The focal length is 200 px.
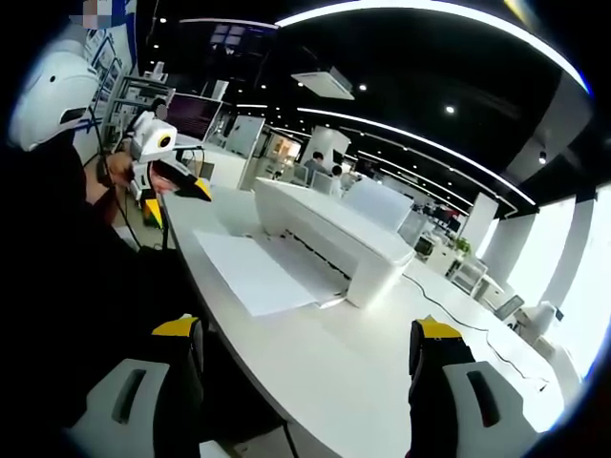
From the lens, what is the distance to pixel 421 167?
4.364m

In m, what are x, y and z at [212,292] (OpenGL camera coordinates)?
(-0.158, -0.098, -0.293)

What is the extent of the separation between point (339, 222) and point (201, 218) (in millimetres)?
378

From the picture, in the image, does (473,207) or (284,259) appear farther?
(473,207)

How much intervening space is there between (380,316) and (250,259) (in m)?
0.316

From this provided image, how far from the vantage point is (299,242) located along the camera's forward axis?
0.571 metres

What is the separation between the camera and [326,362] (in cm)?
25.4

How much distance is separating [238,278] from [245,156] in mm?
2533

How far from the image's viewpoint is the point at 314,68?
2.449 m

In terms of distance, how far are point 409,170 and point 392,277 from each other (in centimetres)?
509.8

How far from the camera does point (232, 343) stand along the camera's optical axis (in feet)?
0.739

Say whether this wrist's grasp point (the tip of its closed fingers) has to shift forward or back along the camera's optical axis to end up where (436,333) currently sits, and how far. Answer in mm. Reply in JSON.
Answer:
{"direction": "back", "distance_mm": 48}

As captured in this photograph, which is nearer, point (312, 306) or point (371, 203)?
point (312, 306)

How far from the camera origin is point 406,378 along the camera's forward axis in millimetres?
253

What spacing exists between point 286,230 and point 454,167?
536.8cm

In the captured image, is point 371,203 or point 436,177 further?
point 436,177

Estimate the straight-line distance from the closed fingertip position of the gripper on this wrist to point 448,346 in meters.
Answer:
0.082

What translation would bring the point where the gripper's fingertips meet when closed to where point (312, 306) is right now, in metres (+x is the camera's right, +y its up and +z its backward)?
(-0.004, -0.088, -0.242)

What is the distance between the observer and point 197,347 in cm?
7.8

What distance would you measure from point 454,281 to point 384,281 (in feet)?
11.491

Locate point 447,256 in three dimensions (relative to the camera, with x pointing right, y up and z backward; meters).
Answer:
(2.424, -0.412, -2.915)

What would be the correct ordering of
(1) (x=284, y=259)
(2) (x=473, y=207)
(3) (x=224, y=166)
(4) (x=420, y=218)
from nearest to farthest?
(1) (x=284, y=259) → (3) (x=224, y=166) → (4) (x=420, y=218) → (2) (x=473, y=207)

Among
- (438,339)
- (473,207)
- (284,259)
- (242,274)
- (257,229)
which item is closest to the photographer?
(438,339)

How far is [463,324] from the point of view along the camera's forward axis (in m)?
0.515

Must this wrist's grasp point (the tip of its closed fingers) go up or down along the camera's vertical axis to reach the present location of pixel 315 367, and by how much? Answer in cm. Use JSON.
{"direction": "down", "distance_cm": 13.5}

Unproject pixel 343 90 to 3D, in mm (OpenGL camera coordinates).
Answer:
(589, 2464, -2802)

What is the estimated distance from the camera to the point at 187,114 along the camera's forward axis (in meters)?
0.905
